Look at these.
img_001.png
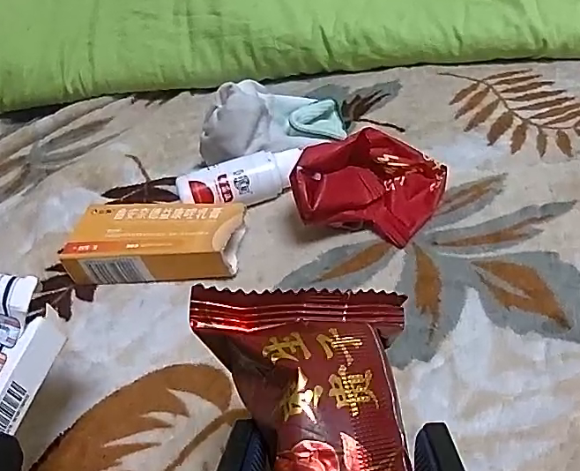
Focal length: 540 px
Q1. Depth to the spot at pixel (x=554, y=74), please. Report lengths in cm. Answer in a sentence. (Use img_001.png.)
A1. The distance between the lens and the spot at pixel (x=554, y=74) is 41.0 centimetres.

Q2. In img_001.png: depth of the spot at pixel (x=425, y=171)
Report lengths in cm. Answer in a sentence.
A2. The z-distance from the camera to the spot at pixel (x=425, y=171) is 28.9 centimetres.

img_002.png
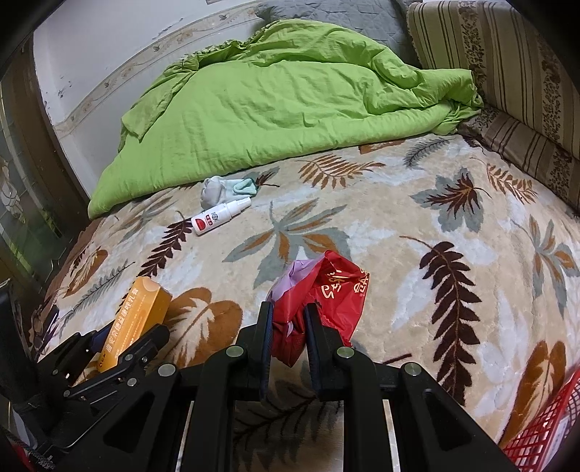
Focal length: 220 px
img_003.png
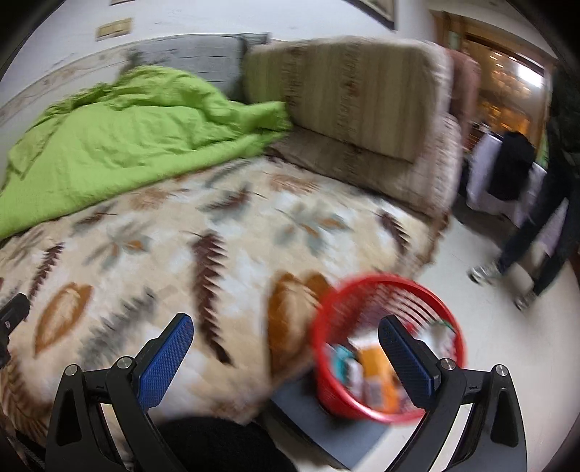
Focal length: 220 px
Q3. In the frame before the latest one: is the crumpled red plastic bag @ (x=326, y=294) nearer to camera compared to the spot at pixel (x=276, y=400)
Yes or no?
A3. Yes.

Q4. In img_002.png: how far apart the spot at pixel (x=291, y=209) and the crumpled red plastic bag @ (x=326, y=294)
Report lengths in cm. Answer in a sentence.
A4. The spot at pixel (x=291, y=209) and the crumpled red plastic bag @ (x=326, y=294) sit about 21.9 centimetres from each other.

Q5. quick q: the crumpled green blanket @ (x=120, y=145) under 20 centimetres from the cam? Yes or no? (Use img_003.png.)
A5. No.

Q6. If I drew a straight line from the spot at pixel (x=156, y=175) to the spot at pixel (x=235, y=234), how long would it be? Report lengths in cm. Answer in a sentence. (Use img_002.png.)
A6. The direct distance between the spot at pixel (x=156, y=175) and the spot at pixel (x=235, y=234) works out to 36.4 centimetres.

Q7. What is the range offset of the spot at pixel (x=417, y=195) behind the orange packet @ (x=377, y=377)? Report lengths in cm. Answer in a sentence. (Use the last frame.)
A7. The additional distance from the camera to the spot at pixel (x=417, y=195), beyond the orange packet @ (x=377, y=377), is 20.6 centimetres.

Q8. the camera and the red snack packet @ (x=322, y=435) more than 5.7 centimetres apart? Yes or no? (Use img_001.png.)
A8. Yes.

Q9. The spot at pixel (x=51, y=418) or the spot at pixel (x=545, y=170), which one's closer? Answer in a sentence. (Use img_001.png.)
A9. Between the spot at pixel (x=545, y=170) and the spot at pixel (x=51, y=418), the one closer to the camera is the spot at pixel (x=51, y=418).

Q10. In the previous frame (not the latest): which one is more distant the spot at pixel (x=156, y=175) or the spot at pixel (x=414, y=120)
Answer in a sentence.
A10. From the camera's viewpoint, the farther of the spot at pixel (x=156, y=175) and the spot at pixel (x=414, y=120) is the spot at pixel (x=156, y=175).

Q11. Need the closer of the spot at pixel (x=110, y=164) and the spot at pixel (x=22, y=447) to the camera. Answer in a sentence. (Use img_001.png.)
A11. Between the spot at pixel (x=110, y=164) and the spot at pixel (x=22, y=447), the one more in the foreground is the spot at pixel (x=22, y=447).

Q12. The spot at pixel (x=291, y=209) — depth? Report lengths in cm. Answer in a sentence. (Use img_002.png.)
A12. The spot at pixel (x=291, y=209) has a depth from the camera of 31.8 centimetres.

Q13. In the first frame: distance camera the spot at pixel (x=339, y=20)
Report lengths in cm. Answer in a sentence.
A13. The camera is separated from the spot at pixel (x=339, y=20) by 46.6 centimetres.

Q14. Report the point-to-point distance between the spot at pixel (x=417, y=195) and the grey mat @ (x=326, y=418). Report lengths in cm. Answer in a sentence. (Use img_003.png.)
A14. The estimated distance from the grey mat @ (x=326, y=418) to the spot at pixel (x=417, y=195) is 49.3 centimetres.

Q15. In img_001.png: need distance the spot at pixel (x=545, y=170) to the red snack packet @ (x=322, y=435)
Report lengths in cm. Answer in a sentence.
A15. The red snack packet @ (x=322, y=435) lies at a distance from the spot at pixel (x=545, y=170) of about 26.6 centimetres.

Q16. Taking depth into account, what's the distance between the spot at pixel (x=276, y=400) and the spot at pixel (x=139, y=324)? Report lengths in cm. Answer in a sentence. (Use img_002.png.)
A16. The spot at pixel (x=276, y=400) and the spot at pixel (x=139, y=324) sit about 12.1 centimetres from each other.

